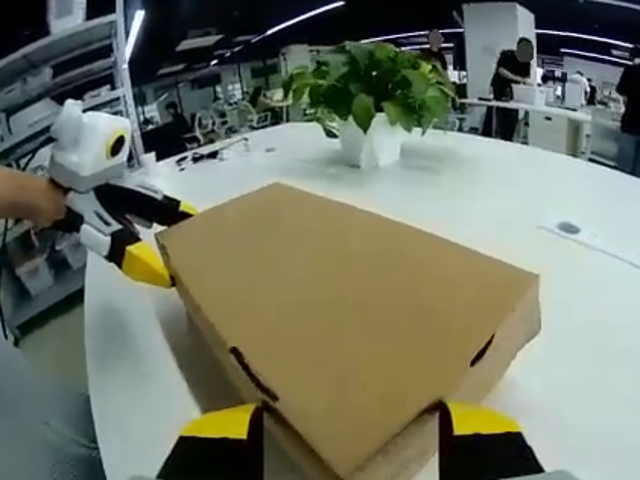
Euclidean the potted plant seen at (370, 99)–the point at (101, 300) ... 22 inches
